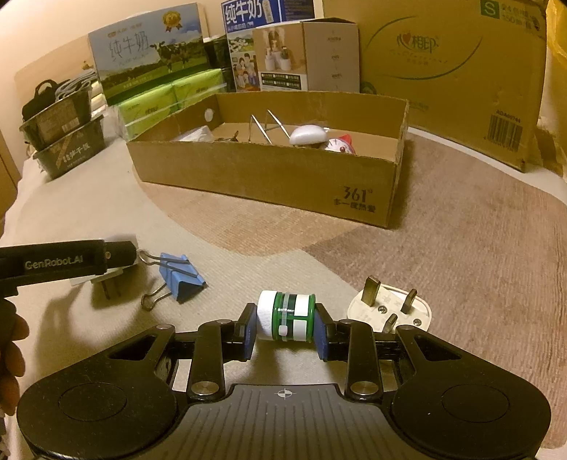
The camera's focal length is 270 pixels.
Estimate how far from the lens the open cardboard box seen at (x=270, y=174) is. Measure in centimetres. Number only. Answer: 25.0
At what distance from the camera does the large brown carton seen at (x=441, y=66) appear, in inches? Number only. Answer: 12.2
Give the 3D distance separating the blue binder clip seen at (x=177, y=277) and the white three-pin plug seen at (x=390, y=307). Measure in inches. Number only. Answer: 5.9
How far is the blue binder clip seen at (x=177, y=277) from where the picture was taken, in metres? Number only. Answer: 0.190
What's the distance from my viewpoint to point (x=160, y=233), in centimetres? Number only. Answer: 26.1
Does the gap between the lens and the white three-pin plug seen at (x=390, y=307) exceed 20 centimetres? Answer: No
